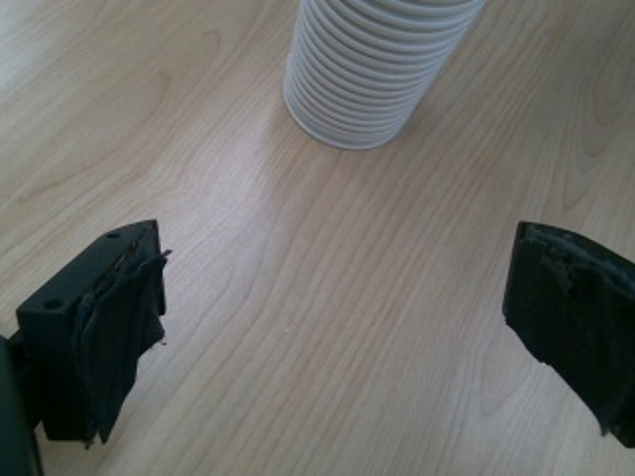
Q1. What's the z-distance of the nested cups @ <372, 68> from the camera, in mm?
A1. About 180 mm from the camera.

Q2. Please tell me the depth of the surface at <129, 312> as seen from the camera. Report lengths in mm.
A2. About 77 mm.

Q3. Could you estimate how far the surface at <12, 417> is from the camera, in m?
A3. I'd say 0.049 m.

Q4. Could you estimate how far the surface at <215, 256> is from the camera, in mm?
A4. It's 194 mm away.

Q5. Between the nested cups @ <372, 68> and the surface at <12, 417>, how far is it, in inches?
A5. Around 6.7 in.

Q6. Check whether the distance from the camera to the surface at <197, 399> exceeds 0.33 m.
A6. Nope.

